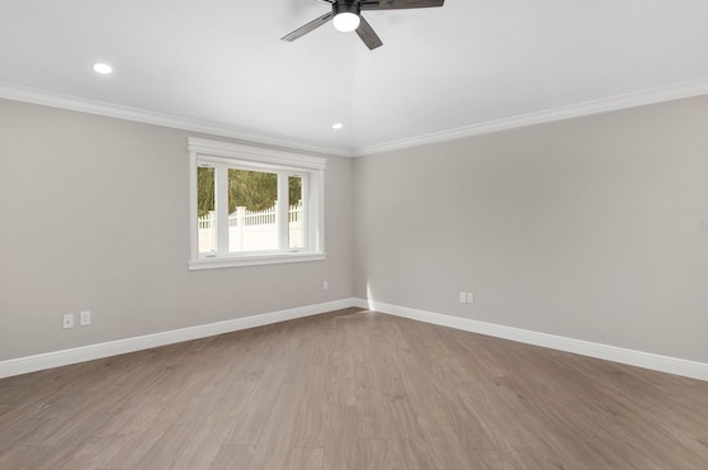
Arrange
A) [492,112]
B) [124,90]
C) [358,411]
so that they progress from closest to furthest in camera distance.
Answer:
[358,411], [124,90], [492,112]

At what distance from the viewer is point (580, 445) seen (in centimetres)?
237

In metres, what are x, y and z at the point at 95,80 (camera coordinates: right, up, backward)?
(-2.06, 1.23, -3.12)

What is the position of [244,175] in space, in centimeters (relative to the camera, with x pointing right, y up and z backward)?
(-139, 75, -506)

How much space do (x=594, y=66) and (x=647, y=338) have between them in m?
2.38

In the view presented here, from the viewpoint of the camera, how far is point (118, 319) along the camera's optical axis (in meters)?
3.83

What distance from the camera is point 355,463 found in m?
2.16

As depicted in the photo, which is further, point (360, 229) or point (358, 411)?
point (360, 229)

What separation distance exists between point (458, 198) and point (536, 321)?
1.59m

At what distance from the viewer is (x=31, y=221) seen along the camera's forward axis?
3330 mm

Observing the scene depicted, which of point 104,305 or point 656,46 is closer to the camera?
point 656,46

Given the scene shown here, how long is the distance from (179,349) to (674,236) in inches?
181

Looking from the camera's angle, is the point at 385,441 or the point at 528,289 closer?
the point at 385,441

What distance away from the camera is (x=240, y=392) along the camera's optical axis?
3015 millimetres

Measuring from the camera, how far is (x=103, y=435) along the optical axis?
7.80 ft

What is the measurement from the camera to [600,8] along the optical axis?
230cm

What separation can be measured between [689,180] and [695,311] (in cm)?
108

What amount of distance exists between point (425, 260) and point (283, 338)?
2.03m

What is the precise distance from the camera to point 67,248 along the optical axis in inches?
139

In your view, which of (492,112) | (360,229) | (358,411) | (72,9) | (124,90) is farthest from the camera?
(360,229)

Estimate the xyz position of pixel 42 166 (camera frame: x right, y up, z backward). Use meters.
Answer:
(-2.70, 0.59, -3.39)

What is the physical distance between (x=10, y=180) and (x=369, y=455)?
3.50 m

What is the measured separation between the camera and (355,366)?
357cm
